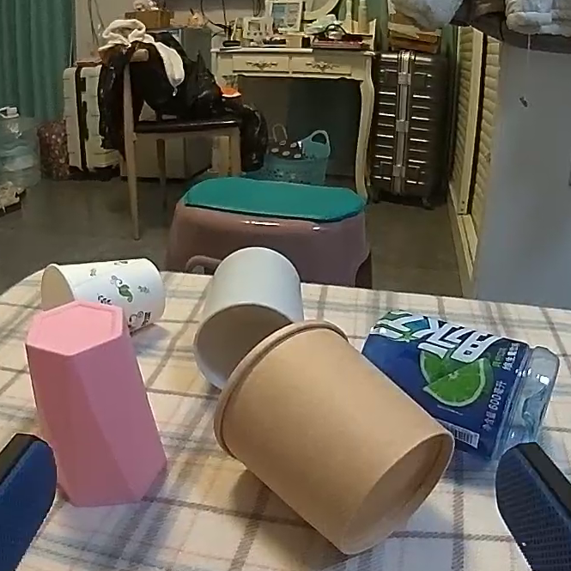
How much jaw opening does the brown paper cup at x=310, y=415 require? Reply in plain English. The brown paper cup at x=310, y=415 is roughly 7.2 cm across.
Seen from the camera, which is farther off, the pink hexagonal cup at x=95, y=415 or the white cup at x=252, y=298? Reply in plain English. For the pink hexagonal cup at x=95, y=415 versus the white cup at x=252, y=298, the deeper object is the white cup.
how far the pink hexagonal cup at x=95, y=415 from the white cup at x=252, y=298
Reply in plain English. The pink hexagonal cup at x=95, y=415 and the white cup at x=252, y=298 sit about 12.6 cm from each other.
